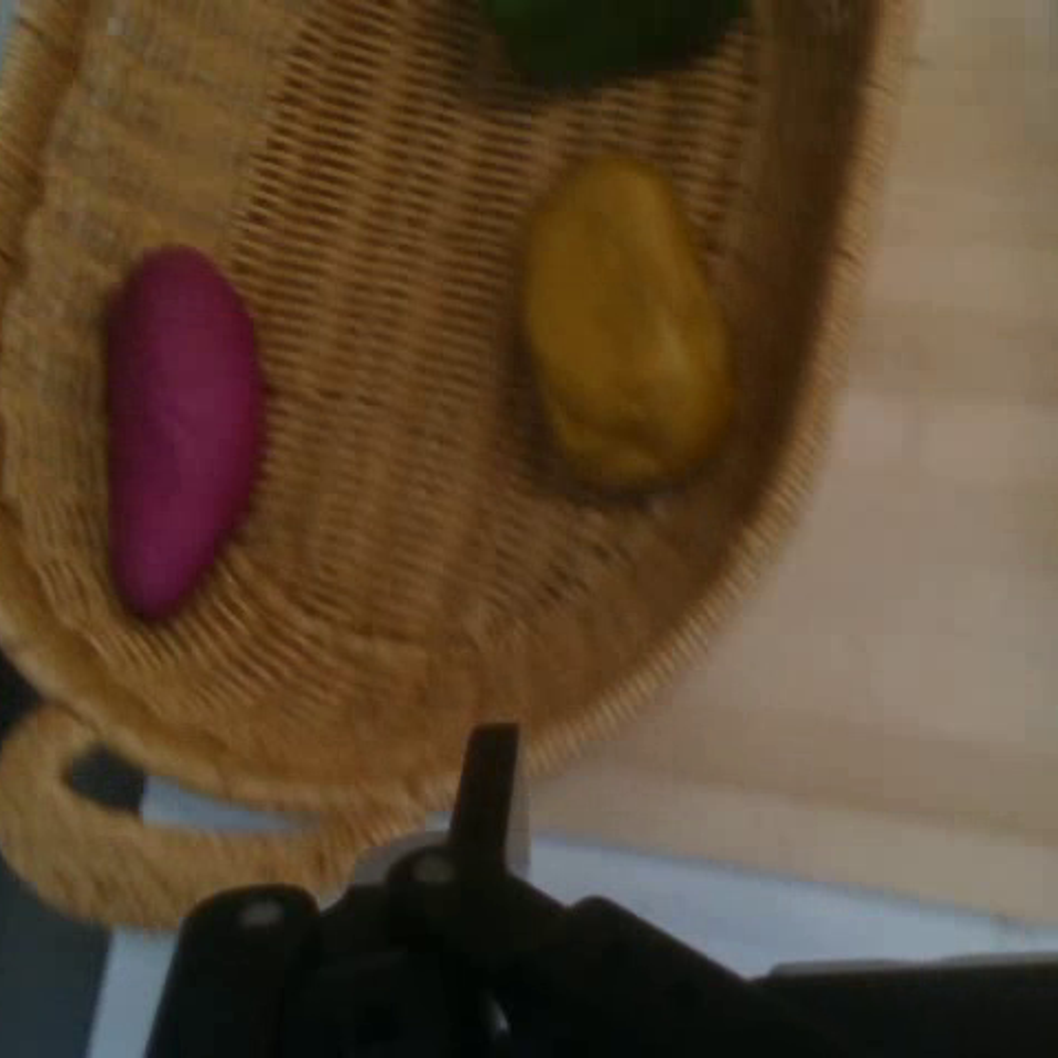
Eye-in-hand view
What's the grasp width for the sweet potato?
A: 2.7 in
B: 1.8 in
B
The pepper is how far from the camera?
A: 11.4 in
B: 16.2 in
B
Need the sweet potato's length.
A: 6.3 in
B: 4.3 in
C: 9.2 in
B
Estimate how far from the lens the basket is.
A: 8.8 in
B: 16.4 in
B
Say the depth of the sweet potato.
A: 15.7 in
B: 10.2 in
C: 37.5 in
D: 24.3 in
A
